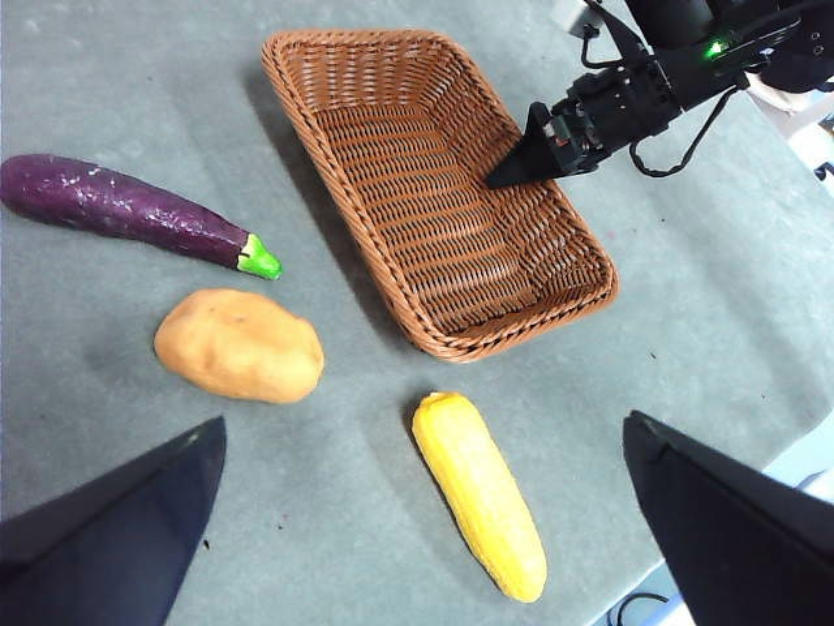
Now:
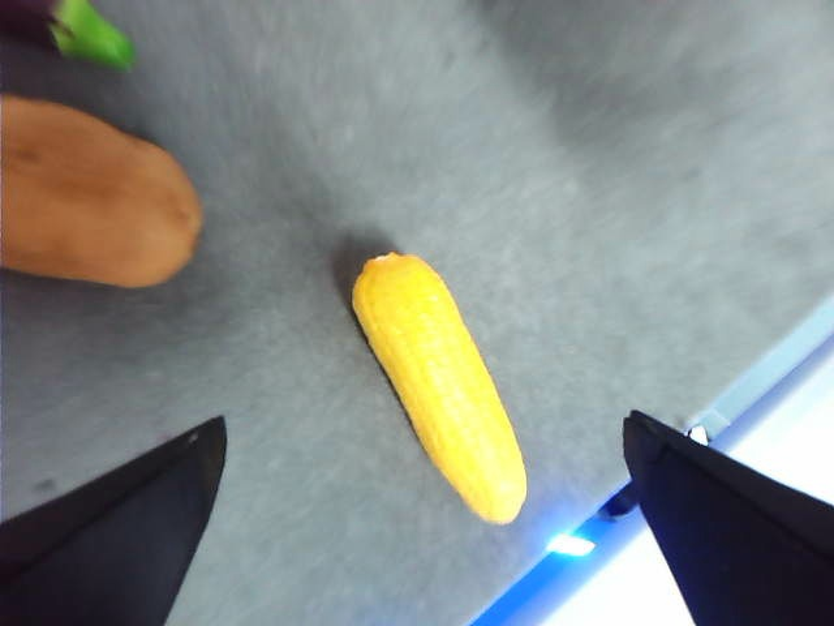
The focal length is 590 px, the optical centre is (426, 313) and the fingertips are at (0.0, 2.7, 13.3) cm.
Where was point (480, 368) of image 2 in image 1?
[505, 471]
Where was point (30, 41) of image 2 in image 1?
[220, 262]
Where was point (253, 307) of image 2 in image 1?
[345, 429]
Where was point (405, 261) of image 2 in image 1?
[450, 396]
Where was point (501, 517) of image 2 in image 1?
[528, 595]
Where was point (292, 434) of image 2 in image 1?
[371, 522]
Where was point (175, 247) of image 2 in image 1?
[311, 376]
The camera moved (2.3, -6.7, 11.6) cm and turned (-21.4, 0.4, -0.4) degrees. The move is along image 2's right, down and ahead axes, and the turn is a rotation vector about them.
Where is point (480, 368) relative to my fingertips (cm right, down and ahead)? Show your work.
In image 1: (505, 471)
Lens distortion: small
With the camera's turn undone = (505, 471) rotated by (21.4, -0.4, 0.4) degrees = (498, 247)
Shift in y = 247 - 368 = -121 px
Pixels from centre = 247 - 313 = -66 px
Depth = (focal length * move down - pixels from centre * move ahead) / shift = (590 * (-6.7) - (-66) * 11.6) / (-121) = (-3953 - (-765.6)) / (-121) = -3187.4 / (-121) = 26.3 cm
Right of the camera = (x - centre x) * depth / focal length = (480 - 426) * 26.3 / 590 = 2.4 cm
Down from the camera = (y - centre y) * depth / focal length = (368 - 313) * 26.3 / 590 = 2.5 cm
From the fingertips = (right, down, depth) - fingertips = (2.4, 2.5, 26.3) - (0.0, 2.7, 13.3) = (2.4, -0.2, 13.0) cm
Between the fingers? no
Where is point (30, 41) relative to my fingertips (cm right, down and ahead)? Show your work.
In image 1: (220, 262)
Lens distortion: small
With the camera's turn undone = (220, 262) rotated by (21.4, -0.4, 0.4) degrees = (193, 19)
Shift in x = 193 - 30 = 163 px
Pixels from centre = 193 - 426 = -233 px
Depth = (focal length * move right - pixels from centre * move ahead) / shift = (590 * 2.3 - (-233) * 11.6) / 163 = (1357 - (-2702.8)) / 163 = 4059.8 / 163 = 24.9 cm
Right of the camera = (x - centre x) * depth / focal length = (30 - 426) * 24.9 / 590 = -16.7 cm
Down from the camera = (y - centre y) * depth / focal length = (41 - 313) * 24.9 / 590 = -11.5 cm
From the fingertips = (right, down, depth) - fingertips = (-16.7, -11.5, 24.9) - (0.0, 2.7, 13.3) = (-16.7, -14.2, 11.6) cm
Between the fingers? no
